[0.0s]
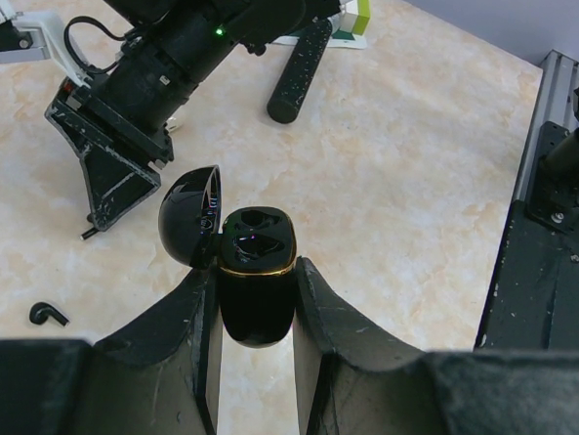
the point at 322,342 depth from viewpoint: 3 inches
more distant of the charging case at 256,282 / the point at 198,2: the point at 198,2
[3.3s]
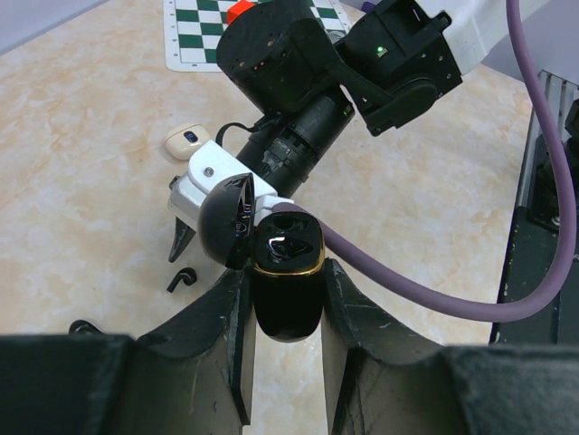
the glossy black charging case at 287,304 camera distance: 4 inches
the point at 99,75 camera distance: 21 inches
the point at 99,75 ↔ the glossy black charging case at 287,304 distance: 21 inches
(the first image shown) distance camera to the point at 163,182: 17 inches
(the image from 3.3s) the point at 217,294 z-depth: 4 inches
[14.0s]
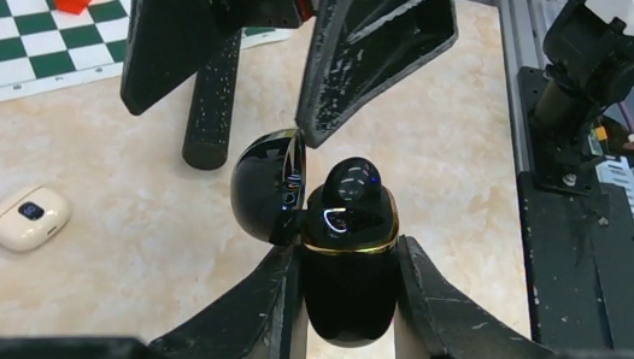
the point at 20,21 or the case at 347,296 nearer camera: the case at 347,296
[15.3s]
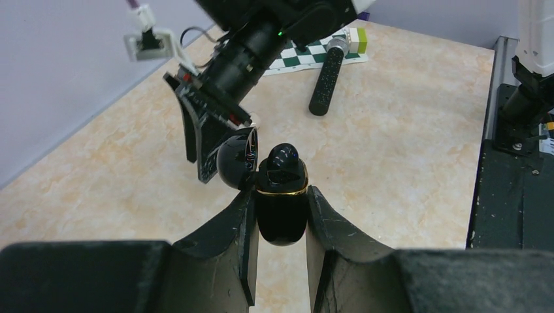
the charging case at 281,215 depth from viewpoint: 4 inches
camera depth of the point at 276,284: 15 inches
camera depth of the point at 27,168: 20 inches
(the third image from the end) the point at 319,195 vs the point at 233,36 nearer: the point at 233,36
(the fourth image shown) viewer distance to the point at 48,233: 17 inches
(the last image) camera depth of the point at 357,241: 3 inches
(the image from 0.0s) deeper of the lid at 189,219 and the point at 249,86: the point at 249,86
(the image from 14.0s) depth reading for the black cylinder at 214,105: 19 inches
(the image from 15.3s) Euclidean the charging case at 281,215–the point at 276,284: 12 inches
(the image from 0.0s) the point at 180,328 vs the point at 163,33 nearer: the point at 180,328
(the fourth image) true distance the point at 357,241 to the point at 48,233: 21 inches
